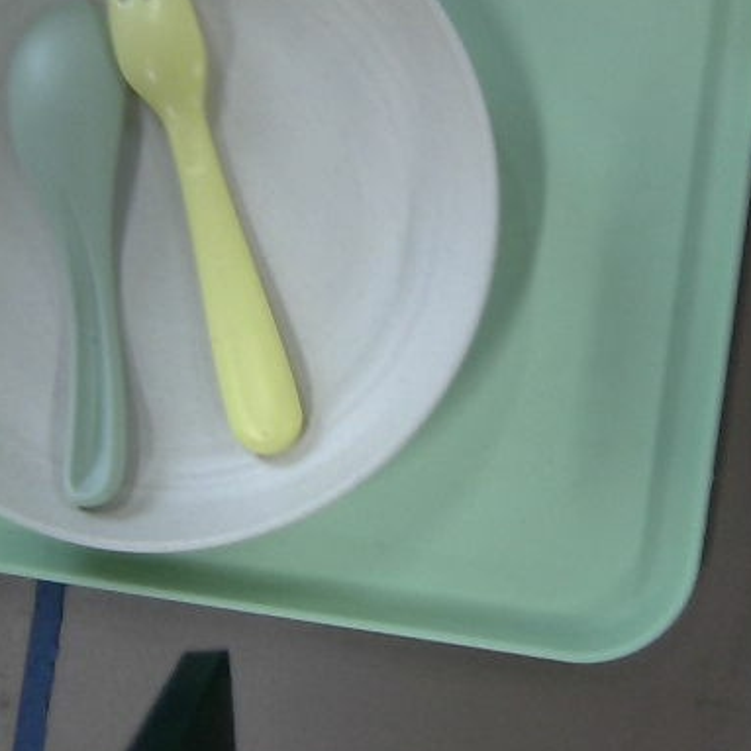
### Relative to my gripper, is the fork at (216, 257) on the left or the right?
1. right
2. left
2

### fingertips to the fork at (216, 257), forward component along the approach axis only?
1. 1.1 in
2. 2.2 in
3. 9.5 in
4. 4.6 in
4

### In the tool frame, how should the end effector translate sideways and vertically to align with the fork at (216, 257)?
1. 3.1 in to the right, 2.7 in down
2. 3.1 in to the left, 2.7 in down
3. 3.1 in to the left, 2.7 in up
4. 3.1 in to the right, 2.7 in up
3

